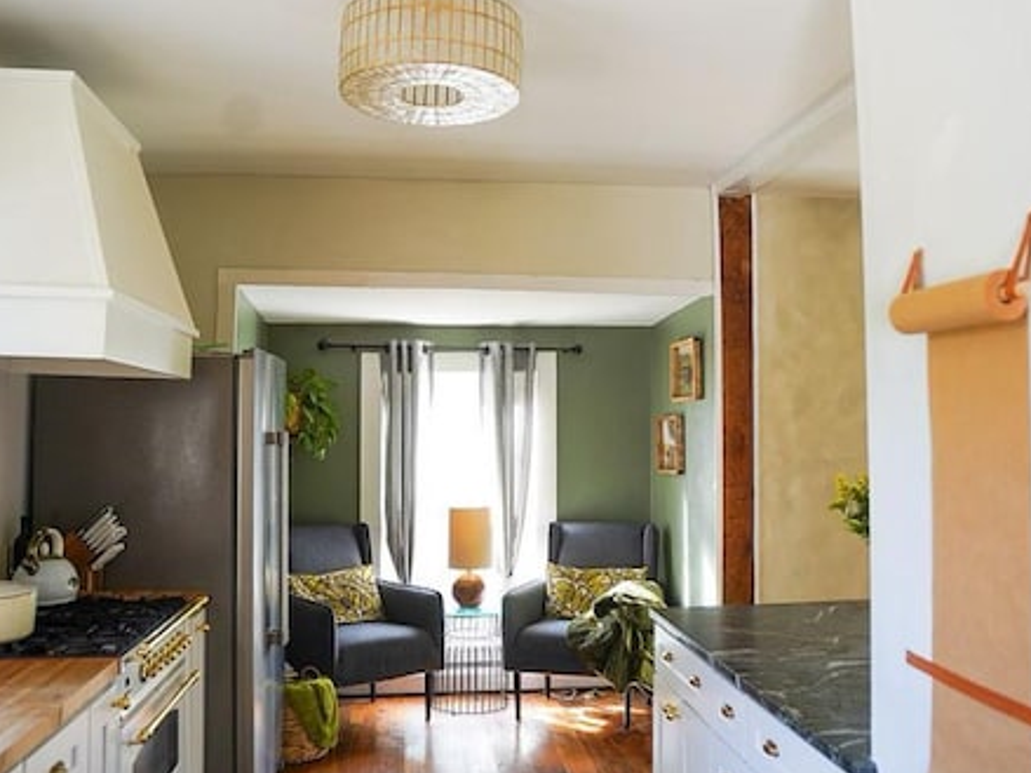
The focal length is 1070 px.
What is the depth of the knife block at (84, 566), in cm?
360.5
